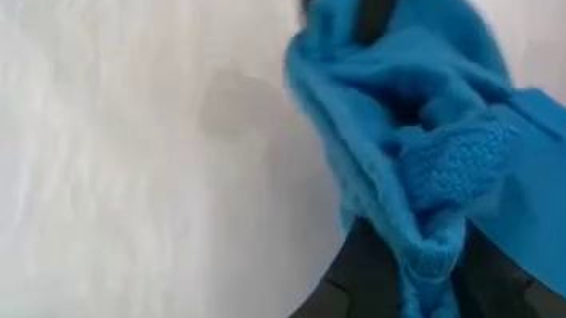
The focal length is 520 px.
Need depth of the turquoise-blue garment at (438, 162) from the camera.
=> 9.0 centimetres.
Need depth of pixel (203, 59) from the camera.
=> 25.2 centimetres.
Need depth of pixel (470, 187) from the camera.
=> 8.8 centimetres.
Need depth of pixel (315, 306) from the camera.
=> 6.7 centimetres.
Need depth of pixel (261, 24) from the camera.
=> 26.0 centimetres.
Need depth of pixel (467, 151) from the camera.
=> 9.0 centimetres.
